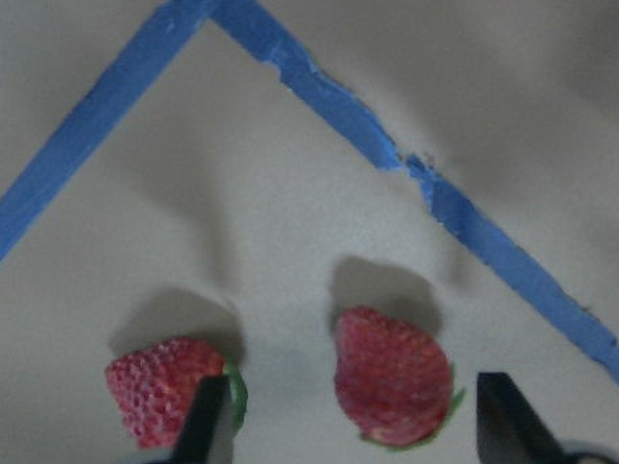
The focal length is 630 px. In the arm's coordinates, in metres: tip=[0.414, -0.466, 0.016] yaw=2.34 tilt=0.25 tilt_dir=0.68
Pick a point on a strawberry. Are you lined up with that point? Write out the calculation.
Strawberry: at (394, 380)
Spot straight below the gripper: (352, 406)
Offset right in the picture ~ 0.010 m
Offset up in the picture ~ 0.009 m
Picture right, in the arm's axes = (cos(yaw), sin(yaw)) = (cos(2.34), sin(2.34)) = (-0.696, 0.718)
Picture up, in the arm's axes = (-sin(yaw), cos(yaw)) = (-0.718, -0.696)
Move = offset right * picture right + offset up * picture up = 0.010 * (-0.696, 0.718) + 0.009 * (-0.718, -0.696) = (-0.013, 0.001) m
Goal = tip + move = (0.414, -0.466) + (-0.013, 0.001) = (0.401, -0.465) m
Distance to move = sqrt((-0.013)**2 + 0.001**2) = 0.013 m
Lined up (within 0.02 m)? 0.013 < 0.02, so yes
